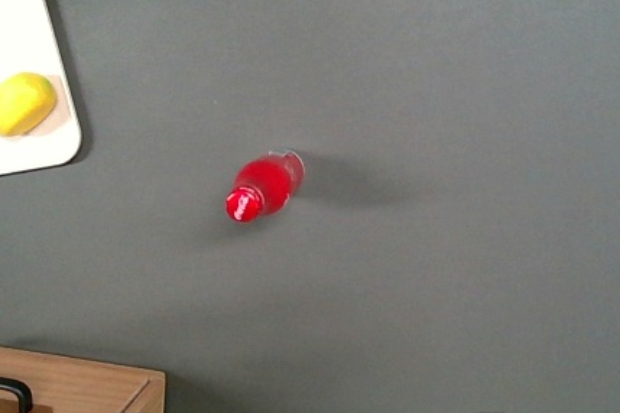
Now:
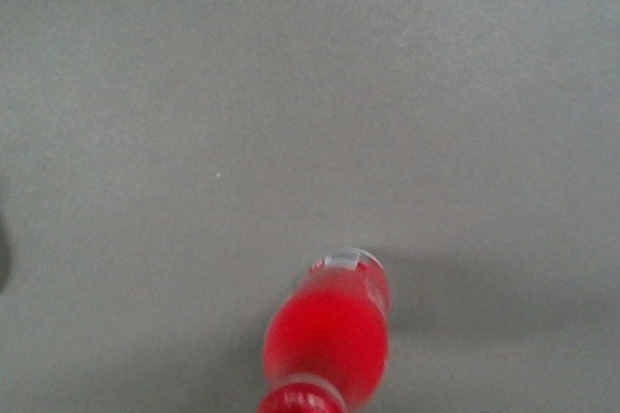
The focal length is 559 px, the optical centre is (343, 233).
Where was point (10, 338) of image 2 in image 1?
[90, 184]
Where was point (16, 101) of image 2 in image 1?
[103, 49]
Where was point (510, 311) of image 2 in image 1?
[368, 192]
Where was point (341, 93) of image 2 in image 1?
[285, 63]
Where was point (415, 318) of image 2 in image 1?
[316, 191]
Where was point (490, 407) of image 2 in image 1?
[354, 244]
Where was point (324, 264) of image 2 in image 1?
[268, 154]
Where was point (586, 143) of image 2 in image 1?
[415, 104]
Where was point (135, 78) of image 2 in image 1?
[172, 43]
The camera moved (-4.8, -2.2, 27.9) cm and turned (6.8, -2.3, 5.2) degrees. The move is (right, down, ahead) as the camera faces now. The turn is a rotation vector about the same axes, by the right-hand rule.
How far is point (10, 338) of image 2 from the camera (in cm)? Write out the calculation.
In image 1: (90, 184)
Lens distortion: small
Without the rotation = (90, 184) rotated by (-6.8, 2.3, -5.2) degrees = (116, 272)
Parallax in x = 116 - 10 = 106 px
Pixels from centre = 116 - 343 = -227 px
Depth = (focal length · move right - pixels from centre · move ahead) / parallax = (559 · (-4.8) - (-227) · 27.9) / 106 = (-2683.2 - (-6333.3)) / 106 = 3650.1 / 106 = 34.4 cm
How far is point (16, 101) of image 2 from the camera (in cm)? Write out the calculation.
In image 1: (103, 49)
Lens distortion: small
Without the rotation = (103, 49) rotated by (-6.8, 2.3, -5.2) degrees = (124, 143)
Parallax in x = 124 - 16 = 108 px
Pixels from centre = 124 - 343 = -219 px
Depth = (focal length · move right - pixels from centre · move ahead) / parallax = (559 · (-4.8) - (-219) · 27.9) / 108 = (-2683.2 - (-6110.1)) / 108 = 3426.9 / 108 = 31.7 cm
